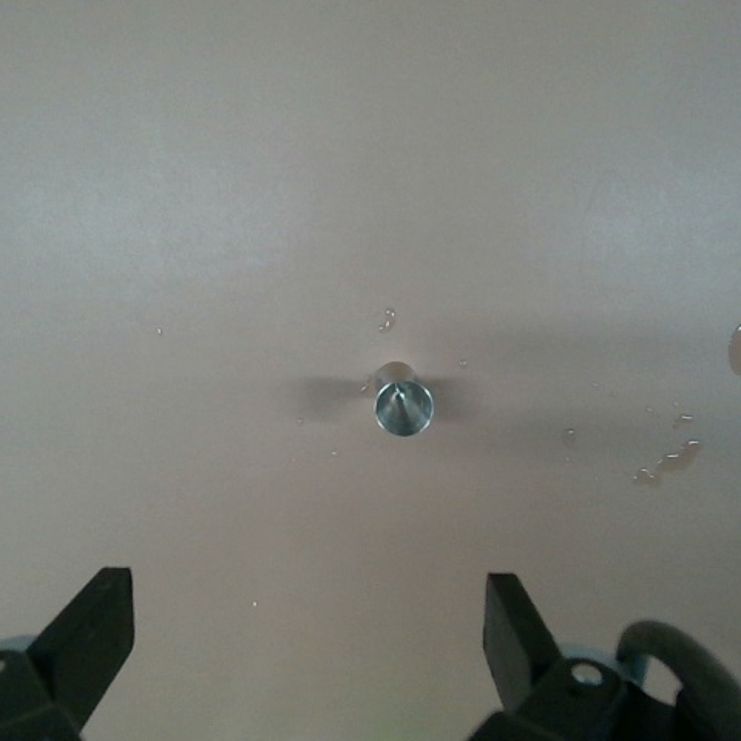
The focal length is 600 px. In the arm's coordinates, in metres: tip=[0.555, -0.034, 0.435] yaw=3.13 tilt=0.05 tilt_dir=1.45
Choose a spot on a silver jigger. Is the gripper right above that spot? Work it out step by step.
Silver jigger: pixel (402, 403)
Spot straight below the gripper: (339, 378)
Error right in the picture: about 0.055 m
Error up in the picture: about -0.010 m
Picture right, in the arm's axes = (cos(yaw), sin(yaw)) = (cos(3.13), sin(3.13)) = (-1.000, 0.012)
Picture up, in the arm's axes = (-sin(yaw), cos(yaw)) = (-0.012, -1.000)
Move = error right * picture right + error up * picture up = 0.055 * (-1.000, 0.012) + (-0.010) * (-0.012, -1.000) = (-0.055, 0.011) m
Target = tip + move = (0.555, -0.034) + (-0.055, 0.011) = (0.500, -0.023) m
Length of the move = sqrt((-0.055)^2 + 0.011^2) = 0.056 m
Lined up (within 0.02 m)? 0.056 >= 0.02, so no
